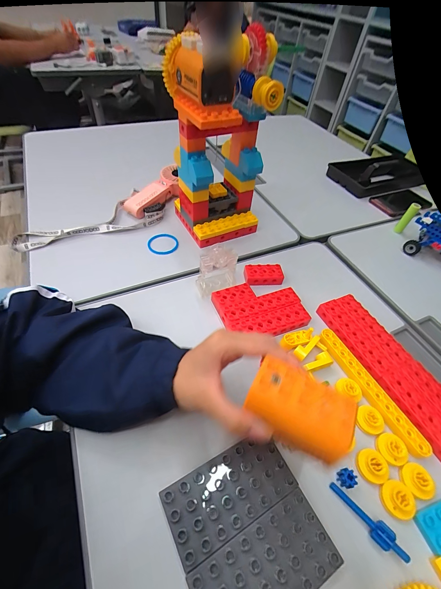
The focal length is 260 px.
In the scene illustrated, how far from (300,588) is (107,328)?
29.9 cm

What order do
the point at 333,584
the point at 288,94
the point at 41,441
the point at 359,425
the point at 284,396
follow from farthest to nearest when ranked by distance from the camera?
the point at 288,94 > the point at 41,441 > the point at 359,425 > the point at 333,584 > the point at 284,396

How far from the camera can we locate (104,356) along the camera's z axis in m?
0.28

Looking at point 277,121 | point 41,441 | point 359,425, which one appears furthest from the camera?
point 277,121

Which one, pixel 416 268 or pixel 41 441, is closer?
pixel 41 441

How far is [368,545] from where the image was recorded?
25.2 centimetres

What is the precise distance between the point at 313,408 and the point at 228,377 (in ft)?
0.38

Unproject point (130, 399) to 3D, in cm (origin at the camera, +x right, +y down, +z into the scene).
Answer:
(-8.7, 10.1, 25.6)

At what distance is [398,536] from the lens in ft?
0.84

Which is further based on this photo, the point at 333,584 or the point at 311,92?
the point at 311,92

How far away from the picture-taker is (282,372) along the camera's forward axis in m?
0.22

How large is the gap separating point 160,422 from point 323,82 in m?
2.47

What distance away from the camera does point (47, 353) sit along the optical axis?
28.6cm

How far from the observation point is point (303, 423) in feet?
0.65

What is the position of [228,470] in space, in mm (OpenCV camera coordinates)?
(9, 181, 273)

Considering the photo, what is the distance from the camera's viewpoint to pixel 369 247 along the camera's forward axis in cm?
56.6

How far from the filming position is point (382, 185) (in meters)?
0.68

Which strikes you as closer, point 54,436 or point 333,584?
point 333,584

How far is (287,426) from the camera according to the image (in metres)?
0.20

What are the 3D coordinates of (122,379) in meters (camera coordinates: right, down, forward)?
(-0.098, 0.084, 0.263)

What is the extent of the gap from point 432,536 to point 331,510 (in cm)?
9.2

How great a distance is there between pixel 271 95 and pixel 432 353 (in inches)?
17.45

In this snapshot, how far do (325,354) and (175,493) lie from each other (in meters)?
0.24
